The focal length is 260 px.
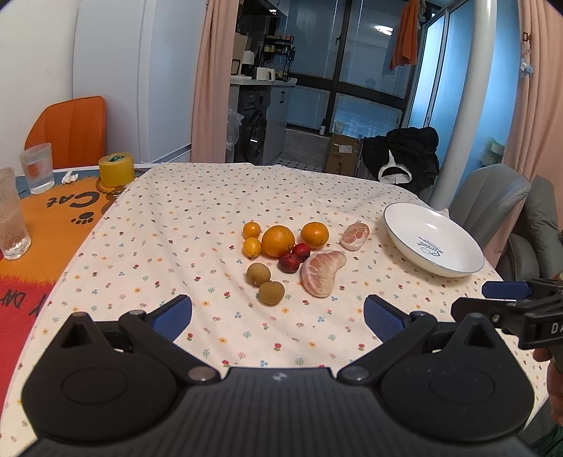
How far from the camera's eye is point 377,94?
2.38 m

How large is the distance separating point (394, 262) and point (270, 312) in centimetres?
21.9

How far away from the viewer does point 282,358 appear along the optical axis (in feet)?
0.74

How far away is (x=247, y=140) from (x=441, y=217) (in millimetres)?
1619

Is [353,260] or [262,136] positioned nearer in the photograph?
[353,260]

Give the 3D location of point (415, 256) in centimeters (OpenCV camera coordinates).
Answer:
(19.7, 3.0, 34.2)

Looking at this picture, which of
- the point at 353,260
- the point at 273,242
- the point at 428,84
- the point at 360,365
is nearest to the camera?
the point at 360,365

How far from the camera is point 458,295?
12.77 inches

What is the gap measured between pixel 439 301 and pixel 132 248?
43.1cm

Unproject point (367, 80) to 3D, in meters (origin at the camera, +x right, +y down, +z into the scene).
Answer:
(0.951, -1.666, 2.349)

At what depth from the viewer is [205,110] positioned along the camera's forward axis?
1168 millimetres

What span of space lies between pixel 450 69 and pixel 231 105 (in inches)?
63.47

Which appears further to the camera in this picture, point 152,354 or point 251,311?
point 251,311

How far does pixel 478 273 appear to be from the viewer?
381mm

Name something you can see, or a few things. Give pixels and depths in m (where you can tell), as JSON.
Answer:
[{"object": "fruits", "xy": [282, 253], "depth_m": 0.338}, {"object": "plate", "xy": [398, 232]}, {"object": "table", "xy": [211, 211], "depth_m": 0.418}]

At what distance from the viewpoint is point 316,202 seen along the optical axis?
0.49 metres

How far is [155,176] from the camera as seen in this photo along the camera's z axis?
0.49m

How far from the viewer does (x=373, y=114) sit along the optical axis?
2543 millimetres
